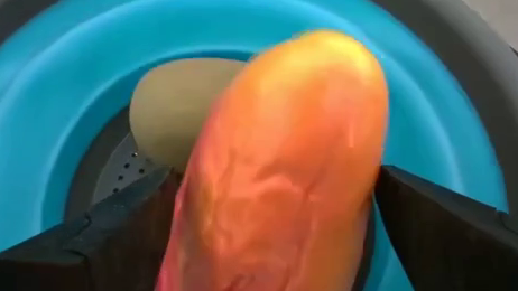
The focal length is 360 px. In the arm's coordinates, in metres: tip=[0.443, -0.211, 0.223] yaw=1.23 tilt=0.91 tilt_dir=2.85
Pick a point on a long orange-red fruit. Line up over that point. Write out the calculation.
Long orange-red fruit: at (264, 252)
Spot straight below the gripper: (274, 181)
Offset right in the picture ≈ -0.003 m
Offset up in the picture ≈ -0.021 m
Picture right, in the arm's axes = (cos(yaw), sin(yaw)) = (cos(1.23), sin(1.23)) = (0.334, 0.942)
Picture up, in the arm's axes = (-sin(yaw), cos(yaw)) = (-0.942, 0.334)
Move = offset right * picture right + offset up * picture up = -0.003 * (0.334, 0.942) + (-0.021) * (-0.942, 0.334) = (0.019, -0.010) m
Goal = tip + move = (0.443, -0.211) + (0.019, -0.010) = (0.462, -0.221) m
Length of the move = sqrt(0.019^2 + (-0.010)^2) = 0.021 m
Lined up before the move (within 0.02 m)? 0.021 >= 0.02, so no
